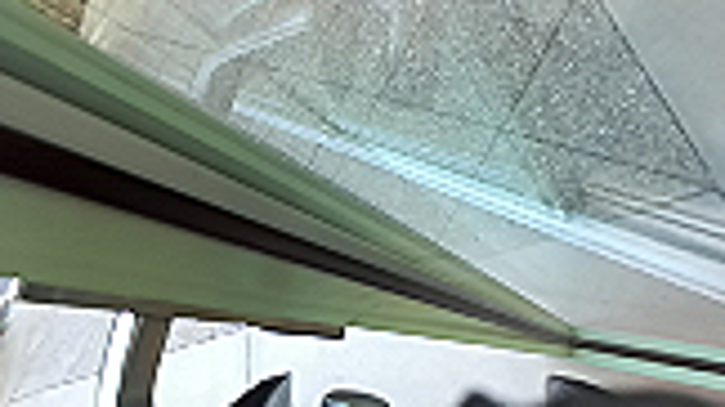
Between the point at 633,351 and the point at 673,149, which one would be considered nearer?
the point at 673,149

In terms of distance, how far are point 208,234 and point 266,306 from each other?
5.6 cm

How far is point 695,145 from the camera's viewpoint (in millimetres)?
946

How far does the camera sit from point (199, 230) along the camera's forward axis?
0.492 ft

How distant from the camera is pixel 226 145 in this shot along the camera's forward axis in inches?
6.44

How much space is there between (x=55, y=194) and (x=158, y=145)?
0.04 meters

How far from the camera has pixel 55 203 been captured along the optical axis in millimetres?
112

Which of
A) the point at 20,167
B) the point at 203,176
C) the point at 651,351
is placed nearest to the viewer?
the point at 20,167

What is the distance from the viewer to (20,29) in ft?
0.35

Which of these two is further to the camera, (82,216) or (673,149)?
(673,149)

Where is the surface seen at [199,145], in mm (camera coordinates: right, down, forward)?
(-61, -22, 151)

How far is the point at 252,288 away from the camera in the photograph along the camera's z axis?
0.18m

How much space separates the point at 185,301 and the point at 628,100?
1.10 m

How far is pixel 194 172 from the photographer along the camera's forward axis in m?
0.15

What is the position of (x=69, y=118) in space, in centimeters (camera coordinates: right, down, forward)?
(-8.5, -2.5, 11.7)

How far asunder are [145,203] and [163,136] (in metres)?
0.03

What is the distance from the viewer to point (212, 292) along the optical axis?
0.17m
